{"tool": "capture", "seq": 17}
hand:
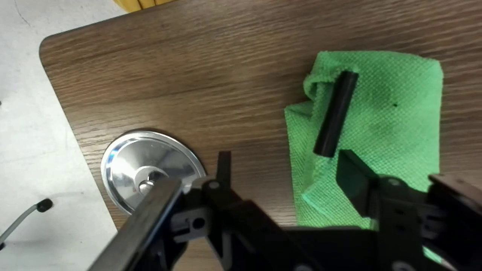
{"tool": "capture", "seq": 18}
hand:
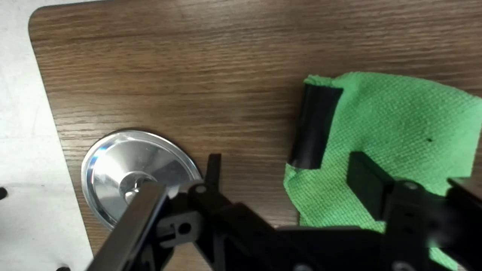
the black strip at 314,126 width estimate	2.0 centimetres.
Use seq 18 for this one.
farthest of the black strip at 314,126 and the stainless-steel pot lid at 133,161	The stainless-steel pot lid.
